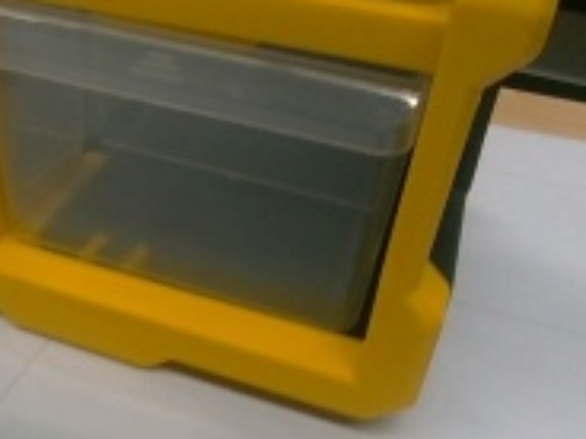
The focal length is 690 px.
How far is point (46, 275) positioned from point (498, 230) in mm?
181

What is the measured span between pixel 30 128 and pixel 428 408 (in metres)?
0.142

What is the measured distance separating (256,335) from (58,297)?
0.060 metres

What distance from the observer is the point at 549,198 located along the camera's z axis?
0.316m

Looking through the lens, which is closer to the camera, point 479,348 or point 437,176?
point 437,176

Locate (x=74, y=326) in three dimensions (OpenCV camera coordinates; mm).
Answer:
(-67, 33, 205)

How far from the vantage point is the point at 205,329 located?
19.3cm

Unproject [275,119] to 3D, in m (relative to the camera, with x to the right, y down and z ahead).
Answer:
(-0.004, -0.021, 0.149)

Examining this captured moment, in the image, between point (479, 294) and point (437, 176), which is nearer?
point (437, 176)

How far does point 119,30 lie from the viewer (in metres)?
0.152

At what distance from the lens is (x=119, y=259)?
0.203 m

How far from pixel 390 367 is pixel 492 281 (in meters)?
0.100

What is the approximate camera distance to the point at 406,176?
162 millimetres

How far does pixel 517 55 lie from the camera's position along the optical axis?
0.131 meters

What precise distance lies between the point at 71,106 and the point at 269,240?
63mm

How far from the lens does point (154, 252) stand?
0.650 ft

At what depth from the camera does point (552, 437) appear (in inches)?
8.24

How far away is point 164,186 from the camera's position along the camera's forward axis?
0.185m

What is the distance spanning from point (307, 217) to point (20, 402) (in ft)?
0.330

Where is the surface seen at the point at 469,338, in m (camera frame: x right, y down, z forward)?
(0.058, 0.040, 0.239)

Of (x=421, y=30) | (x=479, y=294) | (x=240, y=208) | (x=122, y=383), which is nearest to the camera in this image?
(x=421, y=30)

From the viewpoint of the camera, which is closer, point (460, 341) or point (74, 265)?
point (74, 265)

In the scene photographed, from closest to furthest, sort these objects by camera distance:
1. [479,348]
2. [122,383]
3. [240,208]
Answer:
1. [240,208]
2. [122,383]
3. [479,348]
